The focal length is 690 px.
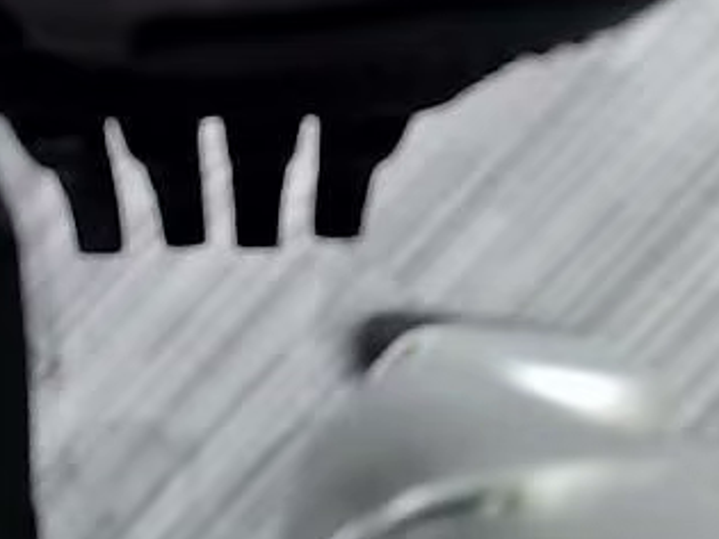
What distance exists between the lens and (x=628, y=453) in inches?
9.27

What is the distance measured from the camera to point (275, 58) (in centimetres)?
6.6

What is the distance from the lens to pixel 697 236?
62.5 cm

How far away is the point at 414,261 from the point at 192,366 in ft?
0.77

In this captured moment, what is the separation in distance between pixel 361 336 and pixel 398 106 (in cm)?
55.8

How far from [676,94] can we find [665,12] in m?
0.08

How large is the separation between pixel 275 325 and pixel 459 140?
0.794ft

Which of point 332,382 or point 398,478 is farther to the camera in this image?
point 332,382

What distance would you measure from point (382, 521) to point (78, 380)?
564 mm

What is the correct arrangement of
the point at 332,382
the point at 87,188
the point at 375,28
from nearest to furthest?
the point at 375,28
the point at 87,188
the point at 332,382

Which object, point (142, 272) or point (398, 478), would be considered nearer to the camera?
point (398, 478)

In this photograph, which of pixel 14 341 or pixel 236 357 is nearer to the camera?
pixel 14 341

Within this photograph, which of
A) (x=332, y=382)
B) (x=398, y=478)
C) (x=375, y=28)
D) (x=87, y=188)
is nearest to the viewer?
(x=375, y=28)

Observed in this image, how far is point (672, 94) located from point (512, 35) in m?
0.64

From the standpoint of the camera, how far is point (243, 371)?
653 mm

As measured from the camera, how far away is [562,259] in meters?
0.63

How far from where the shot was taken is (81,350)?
2.265ft

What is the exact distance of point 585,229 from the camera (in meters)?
0.63

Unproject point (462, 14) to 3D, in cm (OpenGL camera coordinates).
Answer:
(0.9, 2.3, -6.4)

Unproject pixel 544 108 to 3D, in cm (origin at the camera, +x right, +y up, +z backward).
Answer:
(16.0, 14.4, -65.3)

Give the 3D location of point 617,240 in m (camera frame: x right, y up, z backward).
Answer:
(0.212, 0.024, -0.629)

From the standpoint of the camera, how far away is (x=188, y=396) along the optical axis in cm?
65.9

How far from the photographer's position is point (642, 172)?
636 millimetres
